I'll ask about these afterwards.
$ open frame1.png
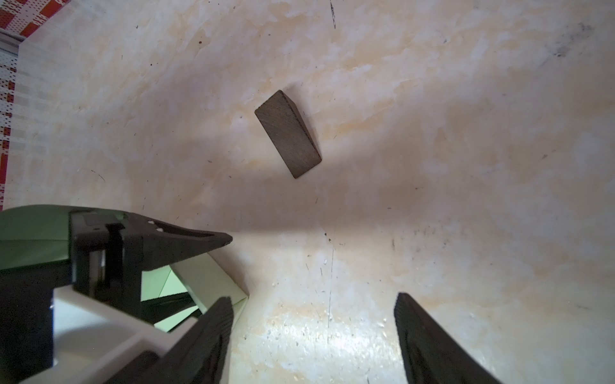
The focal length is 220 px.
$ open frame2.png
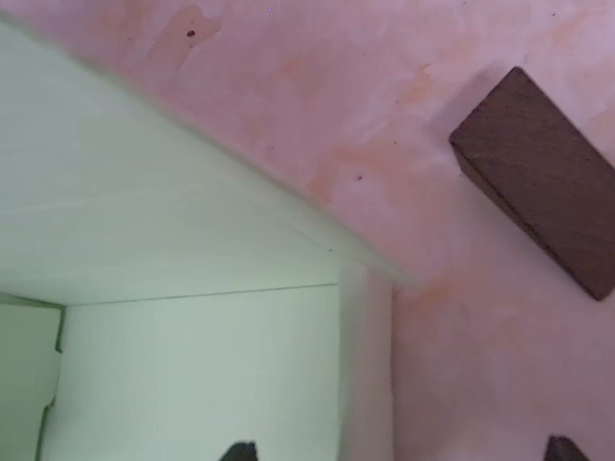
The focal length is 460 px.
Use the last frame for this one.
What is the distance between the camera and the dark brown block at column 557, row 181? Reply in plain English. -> From where the picture was taken, the dark brown block at column 557, row 181 is about 12.5 centimeters away.
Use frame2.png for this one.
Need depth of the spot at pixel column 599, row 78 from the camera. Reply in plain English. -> The spot at pixel column 599, row 78 lies at roughly 13.7 centimeters from the camera.
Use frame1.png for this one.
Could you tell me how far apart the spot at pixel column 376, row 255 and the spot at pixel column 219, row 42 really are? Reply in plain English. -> Going straight from the spot at pixel column 376, row 255 to the spot at pixel column 219, row 42 covers 26.6 centimeters.
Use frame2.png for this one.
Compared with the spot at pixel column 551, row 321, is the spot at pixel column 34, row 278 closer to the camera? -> no
